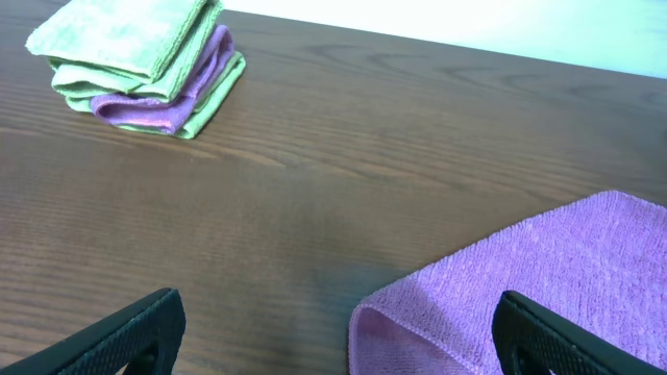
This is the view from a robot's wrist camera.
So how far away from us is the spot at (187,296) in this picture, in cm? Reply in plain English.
In this image, the depth of the spot at (187,296) is roughly 22.1 cm.

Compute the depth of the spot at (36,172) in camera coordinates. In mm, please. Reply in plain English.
In camera coordinates, the spot at (36,172) has a depth of 273 mm.

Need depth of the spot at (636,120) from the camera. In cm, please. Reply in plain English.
The camera is separated from the spot at (636,120) by 46.7 cm.

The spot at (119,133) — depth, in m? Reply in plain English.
The estimated depth of the spot at (119,133) from the camera is 0.315 m.

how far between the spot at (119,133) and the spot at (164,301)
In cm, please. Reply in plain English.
The segment joining the spot at (119,133) and the spot at (164,301) has a length of 29.0 cm.

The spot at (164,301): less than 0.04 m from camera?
Nope

